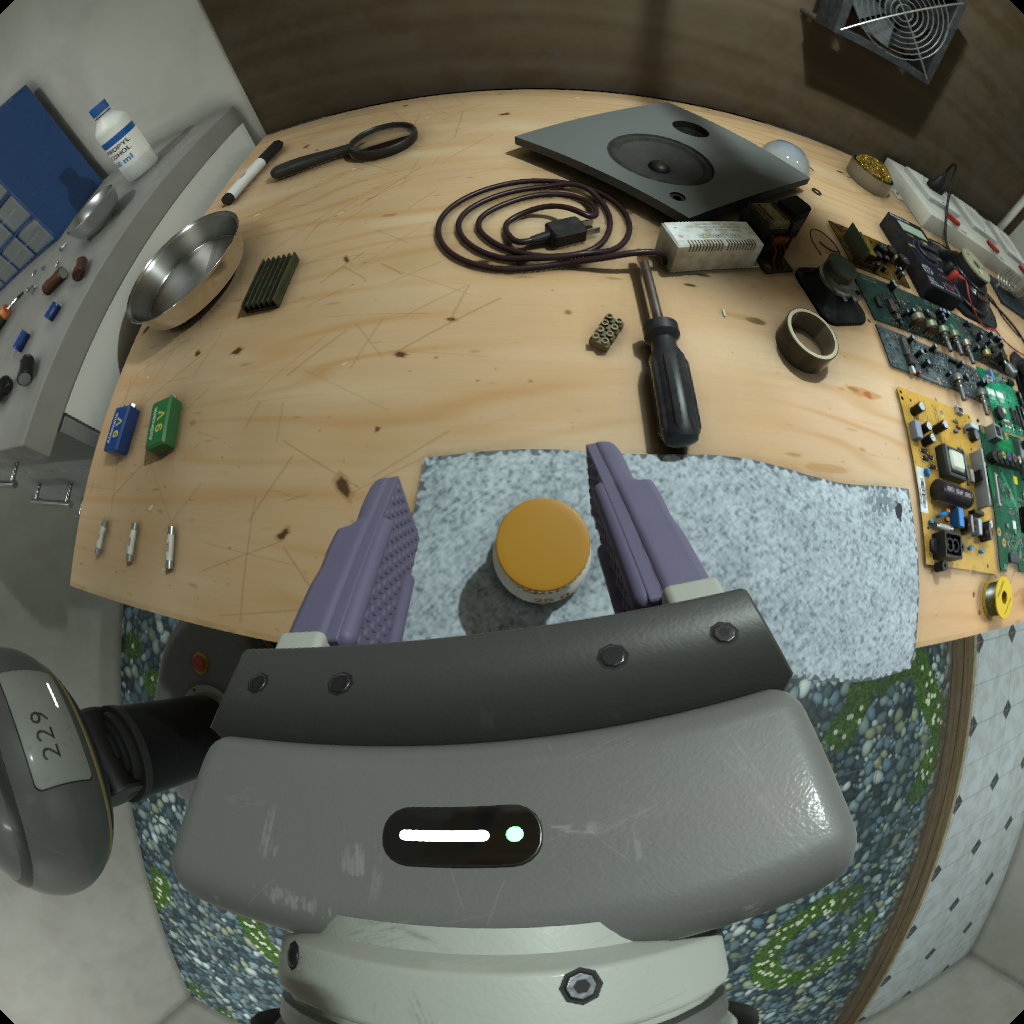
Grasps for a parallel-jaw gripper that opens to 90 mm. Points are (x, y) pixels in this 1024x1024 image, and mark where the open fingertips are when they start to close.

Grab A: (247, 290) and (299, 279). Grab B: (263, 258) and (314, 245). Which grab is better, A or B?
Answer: A

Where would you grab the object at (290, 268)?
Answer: [[237, 299], [311, 268]]

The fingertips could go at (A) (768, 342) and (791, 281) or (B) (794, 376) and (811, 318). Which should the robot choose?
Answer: B

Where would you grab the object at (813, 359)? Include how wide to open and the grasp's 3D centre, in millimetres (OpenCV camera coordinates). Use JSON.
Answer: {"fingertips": [[770, 314], [834, 376]], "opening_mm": 69, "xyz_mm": [224, -128, 261]}

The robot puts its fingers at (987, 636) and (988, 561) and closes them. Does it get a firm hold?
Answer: Yes

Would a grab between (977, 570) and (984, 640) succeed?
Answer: No

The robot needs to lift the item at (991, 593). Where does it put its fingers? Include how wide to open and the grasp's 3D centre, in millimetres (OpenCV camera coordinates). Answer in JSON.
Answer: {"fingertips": [[991, 567], [993, 631]], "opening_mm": 57, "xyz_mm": [424, 77, 201]}

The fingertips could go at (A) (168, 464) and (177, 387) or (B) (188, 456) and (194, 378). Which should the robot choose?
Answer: A

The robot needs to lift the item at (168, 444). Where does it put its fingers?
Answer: [[162, 466], [174, 389]]

